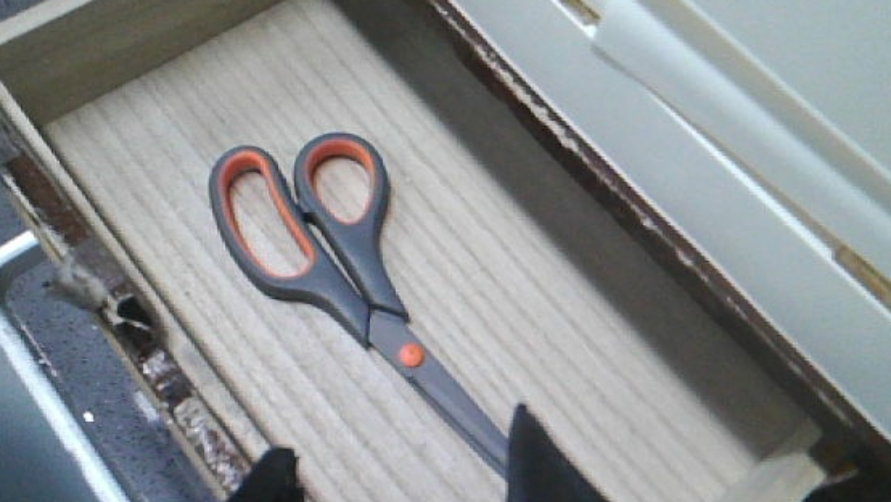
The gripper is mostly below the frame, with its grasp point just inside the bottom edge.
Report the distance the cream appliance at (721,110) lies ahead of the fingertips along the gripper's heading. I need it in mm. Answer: 130 millimeters.
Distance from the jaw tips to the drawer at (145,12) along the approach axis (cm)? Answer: 26.0 centimeters.
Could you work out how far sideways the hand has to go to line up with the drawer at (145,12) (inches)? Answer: Left by 4.4 inches.
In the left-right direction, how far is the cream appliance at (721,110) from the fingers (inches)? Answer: Right by 3.5 inches.
